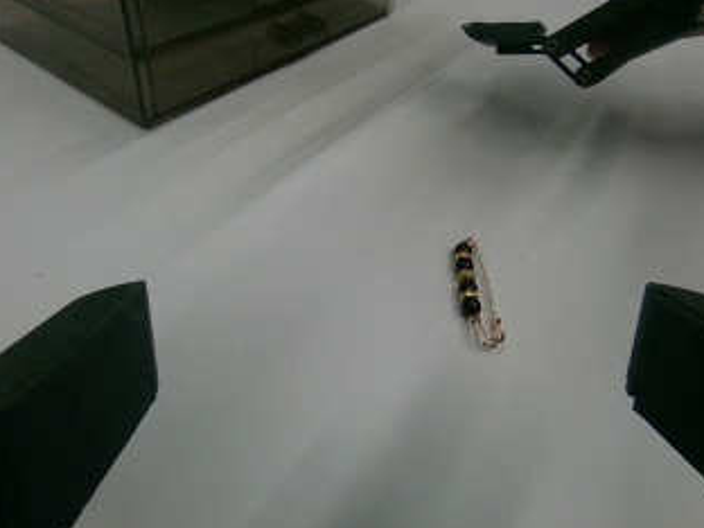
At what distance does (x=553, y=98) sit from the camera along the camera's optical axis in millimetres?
328

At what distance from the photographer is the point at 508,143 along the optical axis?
0.284 metres

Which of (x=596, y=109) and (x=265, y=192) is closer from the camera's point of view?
(x=265, y=192)

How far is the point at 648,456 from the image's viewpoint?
166 millimetres

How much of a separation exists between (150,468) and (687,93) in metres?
0.423

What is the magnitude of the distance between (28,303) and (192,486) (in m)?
0.090

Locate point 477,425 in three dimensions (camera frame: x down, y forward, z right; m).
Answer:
(0.054, 0.165, 0.042)

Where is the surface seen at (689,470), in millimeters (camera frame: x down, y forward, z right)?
(70, 164, 114)

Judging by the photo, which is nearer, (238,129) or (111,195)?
(111,195)

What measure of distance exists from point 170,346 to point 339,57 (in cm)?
23.2

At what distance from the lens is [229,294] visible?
18.5 cm

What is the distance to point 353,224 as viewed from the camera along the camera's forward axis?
0.722ft

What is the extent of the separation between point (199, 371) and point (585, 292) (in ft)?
0.534

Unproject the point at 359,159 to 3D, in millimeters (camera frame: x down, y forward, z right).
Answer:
(-54, 252, 4)

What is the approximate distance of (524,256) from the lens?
22.3cm

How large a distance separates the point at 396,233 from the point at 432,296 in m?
0.037

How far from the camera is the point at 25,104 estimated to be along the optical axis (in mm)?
243

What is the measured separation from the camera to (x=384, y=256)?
8.28 inches

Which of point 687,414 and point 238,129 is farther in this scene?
point 238,129

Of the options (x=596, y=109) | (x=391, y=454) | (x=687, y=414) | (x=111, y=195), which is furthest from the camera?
(x=596, y=109)

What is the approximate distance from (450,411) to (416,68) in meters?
0.241

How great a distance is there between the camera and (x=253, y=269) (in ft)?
0.640

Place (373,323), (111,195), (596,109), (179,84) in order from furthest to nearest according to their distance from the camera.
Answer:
(596,109) → (179,84) → (111,195) → (373,323)
